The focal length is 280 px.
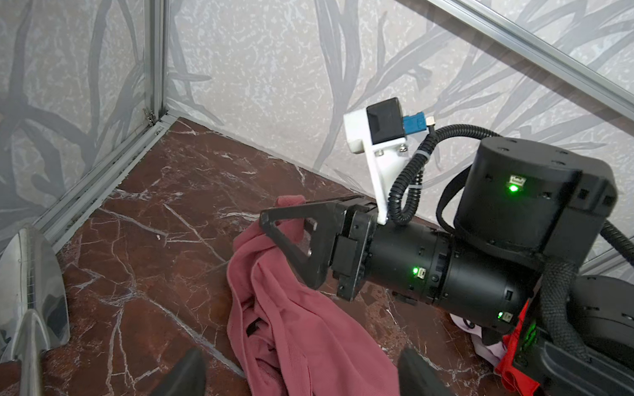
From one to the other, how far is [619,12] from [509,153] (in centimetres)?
55.1

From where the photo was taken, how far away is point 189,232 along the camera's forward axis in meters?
0.448

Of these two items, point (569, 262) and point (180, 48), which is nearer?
point (569, 262)

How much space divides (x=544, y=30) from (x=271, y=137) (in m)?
0.541

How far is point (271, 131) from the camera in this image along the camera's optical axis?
0.667 meters

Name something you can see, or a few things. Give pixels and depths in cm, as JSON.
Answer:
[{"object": "trowel", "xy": [27, 287], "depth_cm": 30.5}]

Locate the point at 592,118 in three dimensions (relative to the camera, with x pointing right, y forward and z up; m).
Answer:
(0.543, 0.587, 0.147)

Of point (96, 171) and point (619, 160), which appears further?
point (619, 160)

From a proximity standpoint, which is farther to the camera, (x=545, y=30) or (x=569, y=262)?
(x=545, y=30)

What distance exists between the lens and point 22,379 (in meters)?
0.257

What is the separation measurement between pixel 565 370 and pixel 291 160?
61.1 centimetres

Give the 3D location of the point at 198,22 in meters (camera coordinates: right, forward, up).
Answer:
(-0.227, 0.535, 0.313)

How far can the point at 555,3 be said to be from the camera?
0.481 m

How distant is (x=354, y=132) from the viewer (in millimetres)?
226

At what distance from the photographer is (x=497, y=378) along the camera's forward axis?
1.679 ft

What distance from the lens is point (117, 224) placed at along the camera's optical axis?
0.410 metres

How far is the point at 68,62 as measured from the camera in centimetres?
38.0

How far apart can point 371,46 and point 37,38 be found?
49.3 centimetres
